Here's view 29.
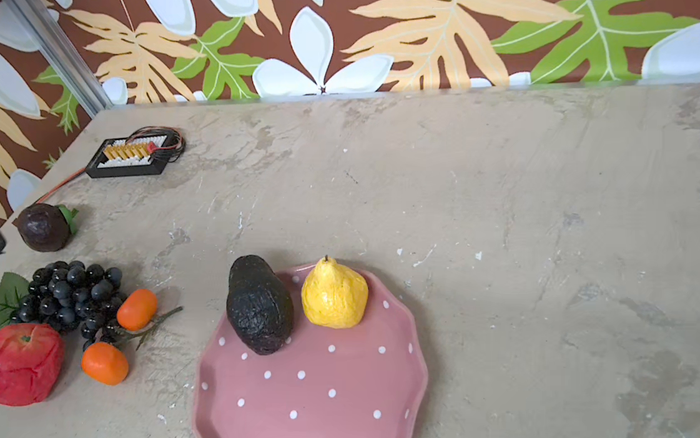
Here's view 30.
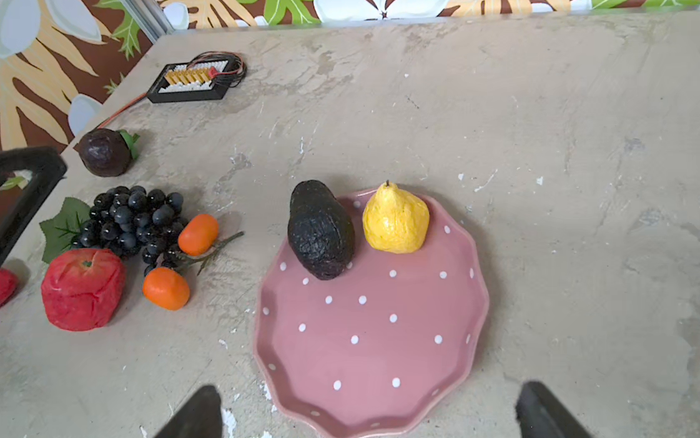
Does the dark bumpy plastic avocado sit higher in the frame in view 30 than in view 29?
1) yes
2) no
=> 1)
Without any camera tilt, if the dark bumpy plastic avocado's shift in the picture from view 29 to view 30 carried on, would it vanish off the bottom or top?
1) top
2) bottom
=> 1)
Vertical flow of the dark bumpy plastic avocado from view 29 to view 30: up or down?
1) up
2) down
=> 1)
